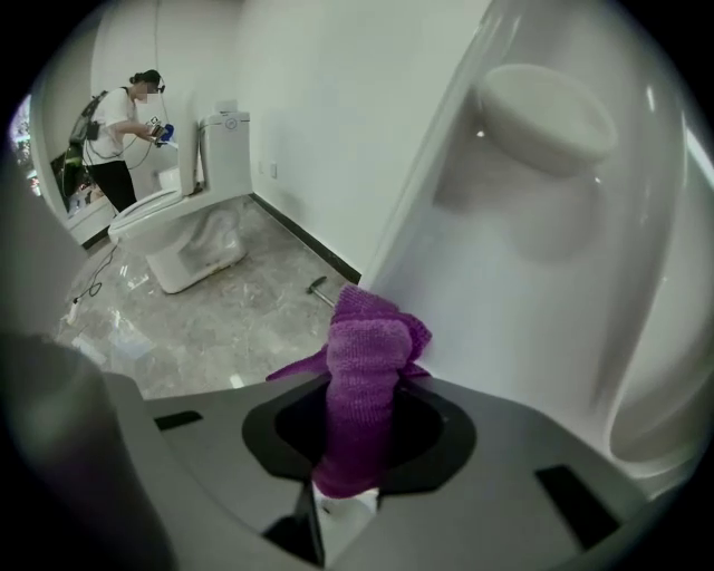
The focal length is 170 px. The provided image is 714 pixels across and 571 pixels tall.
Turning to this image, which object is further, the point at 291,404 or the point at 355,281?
the point at 355,281

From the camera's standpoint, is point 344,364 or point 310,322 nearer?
point 344,364

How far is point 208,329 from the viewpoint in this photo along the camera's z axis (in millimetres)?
538

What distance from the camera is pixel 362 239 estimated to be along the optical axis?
672 mm

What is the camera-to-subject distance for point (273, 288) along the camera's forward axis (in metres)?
0.748

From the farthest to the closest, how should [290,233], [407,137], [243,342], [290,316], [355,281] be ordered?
[290,233] > [355,281] > [290,316] > [243,342] > [407,137]

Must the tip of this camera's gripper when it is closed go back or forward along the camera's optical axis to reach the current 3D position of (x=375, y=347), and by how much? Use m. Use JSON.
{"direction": "back", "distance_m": 0.024}

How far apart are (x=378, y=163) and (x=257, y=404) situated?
61.4 centimetres

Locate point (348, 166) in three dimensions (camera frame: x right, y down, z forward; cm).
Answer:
(-4.4, -44.6, 55.1)

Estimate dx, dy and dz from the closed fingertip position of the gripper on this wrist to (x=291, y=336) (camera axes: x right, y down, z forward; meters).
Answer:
(-0.256, 0.138, 0.501)

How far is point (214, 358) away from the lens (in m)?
0.475

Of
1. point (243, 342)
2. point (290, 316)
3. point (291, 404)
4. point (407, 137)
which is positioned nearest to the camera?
point (291, 404)

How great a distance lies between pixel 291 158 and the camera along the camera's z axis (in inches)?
29.62

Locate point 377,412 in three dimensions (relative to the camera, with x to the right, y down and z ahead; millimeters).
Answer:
(9, 65, 75)

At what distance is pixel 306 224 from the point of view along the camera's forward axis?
0.928 meters

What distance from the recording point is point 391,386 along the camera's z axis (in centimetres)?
8.1

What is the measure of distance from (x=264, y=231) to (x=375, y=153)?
939 mm

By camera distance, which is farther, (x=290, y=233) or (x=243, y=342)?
(x=290, y=233)

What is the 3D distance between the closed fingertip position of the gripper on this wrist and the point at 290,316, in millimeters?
630

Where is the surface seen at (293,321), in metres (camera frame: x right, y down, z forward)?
(-0.269, 0.143, 0.651)

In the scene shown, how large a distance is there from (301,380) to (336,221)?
0.749 metres

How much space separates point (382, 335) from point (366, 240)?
2.002 feet

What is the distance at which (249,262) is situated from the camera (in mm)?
834

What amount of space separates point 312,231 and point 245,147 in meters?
0.525

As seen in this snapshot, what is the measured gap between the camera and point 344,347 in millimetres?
80

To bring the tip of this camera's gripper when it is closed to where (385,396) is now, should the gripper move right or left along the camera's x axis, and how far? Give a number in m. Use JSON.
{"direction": "right", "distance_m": 0.020}

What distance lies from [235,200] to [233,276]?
39.5cm
